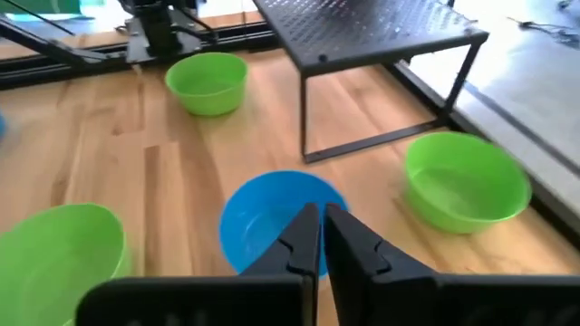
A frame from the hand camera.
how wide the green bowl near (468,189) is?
Roughly 4.6 in

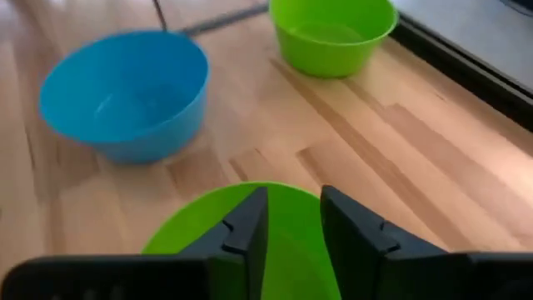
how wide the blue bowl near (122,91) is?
Roughly 4.5 in

